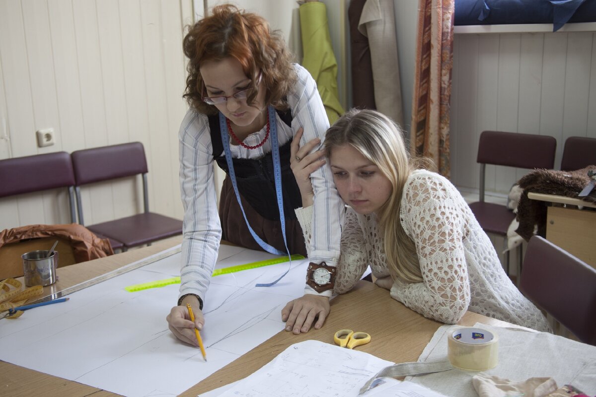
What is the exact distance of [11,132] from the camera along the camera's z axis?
3.01m

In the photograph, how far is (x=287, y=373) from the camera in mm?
1216

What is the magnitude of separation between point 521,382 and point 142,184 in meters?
2.89

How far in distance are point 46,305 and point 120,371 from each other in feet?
1.59

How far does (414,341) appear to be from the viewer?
1.34 metres

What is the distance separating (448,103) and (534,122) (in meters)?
0.49

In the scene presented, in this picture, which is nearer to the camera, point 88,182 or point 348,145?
point 348,145

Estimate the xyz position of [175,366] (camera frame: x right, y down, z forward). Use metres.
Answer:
(-0.26, 0.36, 1.30)

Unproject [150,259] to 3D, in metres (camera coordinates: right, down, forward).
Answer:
(-0.48, 0.20, 1.99)

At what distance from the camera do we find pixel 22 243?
90.2 inches

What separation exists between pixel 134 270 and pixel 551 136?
2319mm

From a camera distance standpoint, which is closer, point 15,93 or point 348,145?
point 348,145

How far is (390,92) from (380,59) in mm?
206

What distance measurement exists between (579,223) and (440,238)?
1.32 meters

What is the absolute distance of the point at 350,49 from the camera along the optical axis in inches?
159

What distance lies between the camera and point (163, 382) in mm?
1236

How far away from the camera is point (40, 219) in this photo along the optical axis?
3.21 meters

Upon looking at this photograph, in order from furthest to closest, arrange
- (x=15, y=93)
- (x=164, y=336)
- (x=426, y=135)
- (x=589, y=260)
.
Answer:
(x=426, y=135), (x=15, y=93), (x=589, y=260), (x=164, y=336)

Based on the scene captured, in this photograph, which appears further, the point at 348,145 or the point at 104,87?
the point at 104,87

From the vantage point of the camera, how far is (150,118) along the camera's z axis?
3.61 metres

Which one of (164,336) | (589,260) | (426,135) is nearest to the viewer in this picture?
(164,336)

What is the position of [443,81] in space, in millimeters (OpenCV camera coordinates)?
(824, -666, 3486)

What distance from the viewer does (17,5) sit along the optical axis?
2.94m
